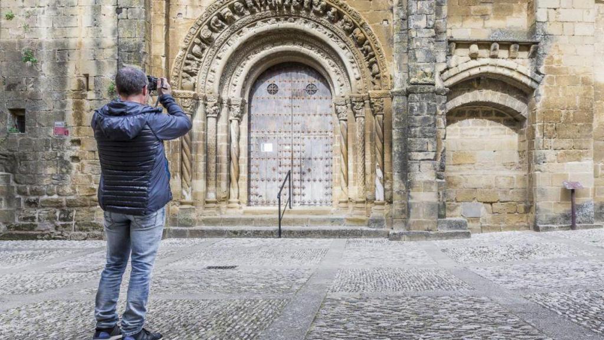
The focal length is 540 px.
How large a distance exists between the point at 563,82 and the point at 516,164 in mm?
1876

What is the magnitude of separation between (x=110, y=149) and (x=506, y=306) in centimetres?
326

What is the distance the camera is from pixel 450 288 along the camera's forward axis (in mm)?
5297

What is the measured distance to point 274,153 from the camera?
39.4ft

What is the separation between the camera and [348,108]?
11.4 meters

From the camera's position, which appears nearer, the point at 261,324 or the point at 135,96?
the point at 135,96

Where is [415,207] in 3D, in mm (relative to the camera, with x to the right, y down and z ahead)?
(2113, 697, 10141)

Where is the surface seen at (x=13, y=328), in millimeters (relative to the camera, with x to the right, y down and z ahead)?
(-2086, 1147, 3945)

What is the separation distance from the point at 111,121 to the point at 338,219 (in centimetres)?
833

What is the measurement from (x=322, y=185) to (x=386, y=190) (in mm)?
1667

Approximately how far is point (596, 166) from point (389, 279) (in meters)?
7.77

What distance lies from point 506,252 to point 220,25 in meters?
7.10

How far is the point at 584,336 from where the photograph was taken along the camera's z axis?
3.49m

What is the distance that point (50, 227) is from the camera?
35.4 ft

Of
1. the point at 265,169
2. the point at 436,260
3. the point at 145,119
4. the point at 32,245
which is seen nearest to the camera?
the point at 145,119

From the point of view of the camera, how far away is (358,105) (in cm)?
1120

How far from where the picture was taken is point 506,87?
11.2 metres

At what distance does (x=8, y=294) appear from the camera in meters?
5.28

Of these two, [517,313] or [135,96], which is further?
[517,313]

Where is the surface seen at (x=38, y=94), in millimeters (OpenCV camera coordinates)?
(-5233, -1506, 10828)

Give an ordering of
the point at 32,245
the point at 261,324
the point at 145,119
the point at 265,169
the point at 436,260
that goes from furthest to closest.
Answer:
the point at 265,169 → the point at 32,245 → the point at 436,260 → the point at 261,324 → the point at 145,119

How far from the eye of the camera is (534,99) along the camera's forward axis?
431 inches

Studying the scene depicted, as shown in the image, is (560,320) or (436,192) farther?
(436,192)
